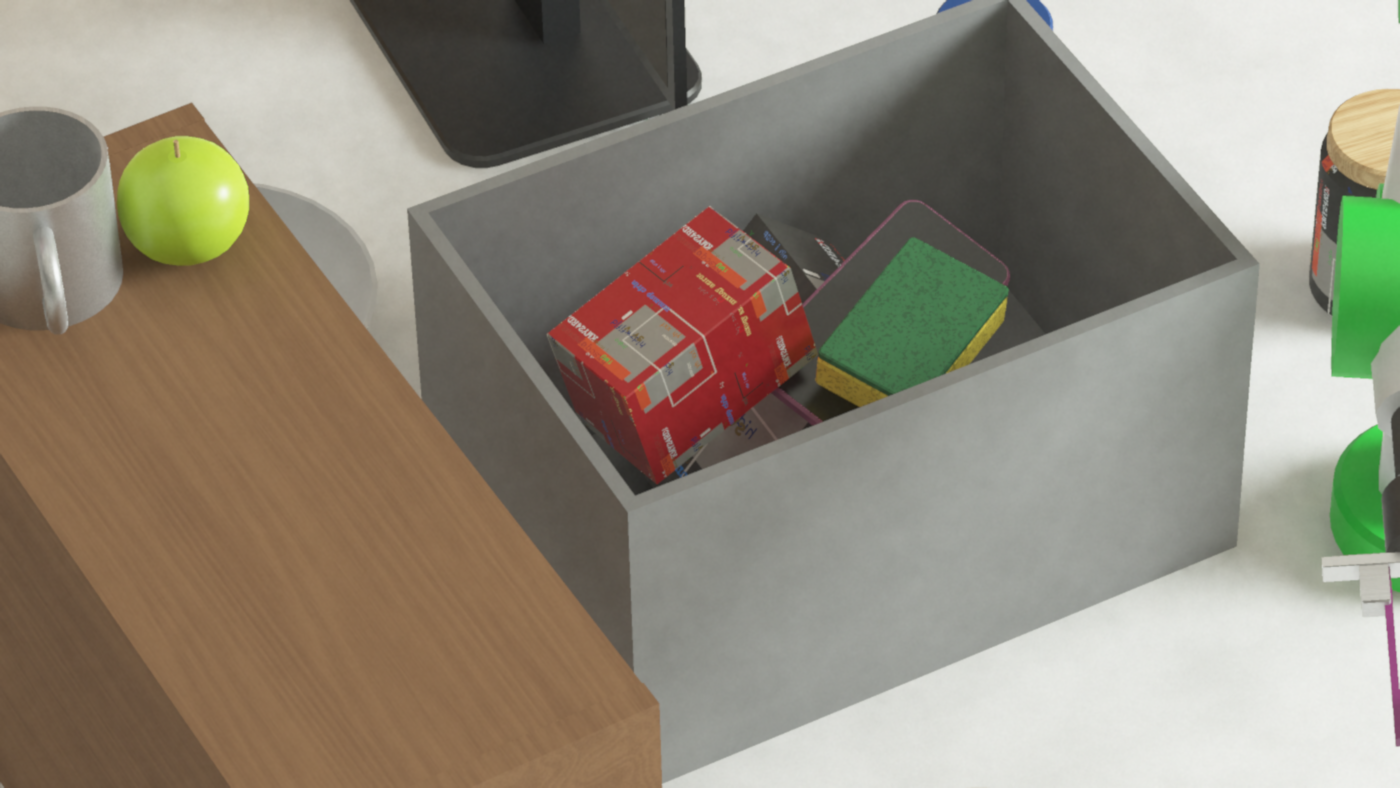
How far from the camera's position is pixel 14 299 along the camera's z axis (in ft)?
8.565

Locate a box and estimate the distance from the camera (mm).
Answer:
[683,344], 2766 mm

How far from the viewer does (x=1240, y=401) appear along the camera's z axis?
287.6cm

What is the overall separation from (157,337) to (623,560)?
276 millimetres

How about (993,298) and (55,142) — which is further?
(993,298)

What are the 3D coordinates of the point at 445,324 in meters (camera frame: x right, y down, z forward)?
(-0.138, -0.038, 2.858)

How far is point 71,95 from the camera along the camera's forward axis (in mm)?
3247

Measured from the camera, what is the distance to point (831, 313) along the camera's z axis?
2872mm

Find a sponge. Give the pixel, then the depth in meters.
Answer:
(911, 326), 2.824 meters

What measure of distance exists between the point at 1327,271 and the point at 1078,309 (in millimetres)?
155

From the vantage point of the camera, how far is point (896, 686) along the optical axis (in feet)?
9.481

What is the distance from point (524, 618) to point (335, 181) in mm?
758

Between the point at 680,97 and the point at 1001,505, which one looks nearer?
the point at 1001,505

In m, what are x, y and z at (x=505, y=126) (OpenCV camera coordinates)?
(-0.119, -0.163, 3.206)

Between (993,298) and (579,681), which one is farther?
(993,298)

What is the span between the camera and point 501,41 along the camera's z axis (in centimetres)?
326.1

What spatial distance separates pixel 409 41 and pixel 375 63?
0.025 m

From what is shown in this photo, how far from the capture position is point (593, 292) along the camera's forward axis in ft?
9.679

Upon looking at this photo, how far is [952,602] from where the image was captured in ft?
9.402
